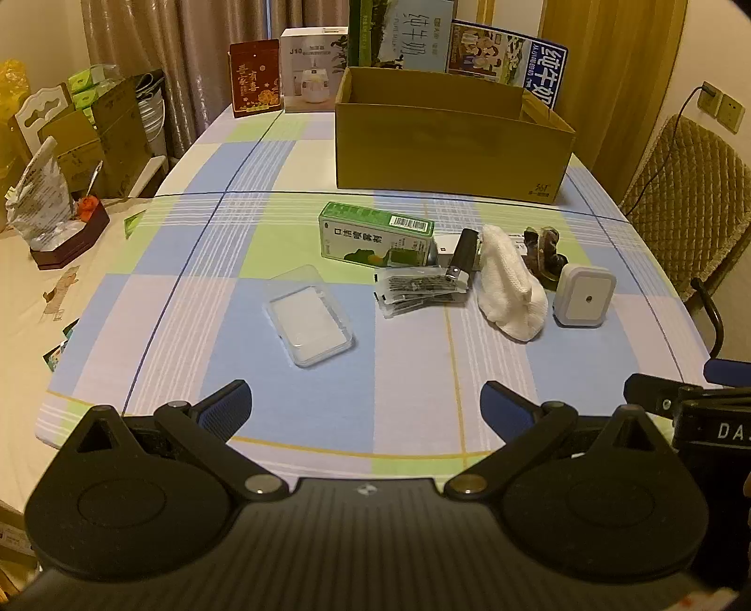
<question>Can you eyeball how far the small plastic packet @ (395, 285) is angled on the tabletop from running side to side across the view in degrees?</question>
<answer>7</answer>
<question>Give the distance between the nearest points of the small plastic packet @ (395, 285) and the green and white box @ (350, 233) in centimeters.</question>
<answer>1.3</answer>
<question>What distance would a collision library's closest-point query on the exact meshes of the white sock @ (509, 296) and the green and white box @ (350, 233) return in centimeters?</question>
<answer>4.9</answer>
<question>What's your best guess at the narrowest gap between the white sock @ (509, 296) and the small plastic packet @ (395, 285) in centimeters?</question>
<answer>1.5</answer>
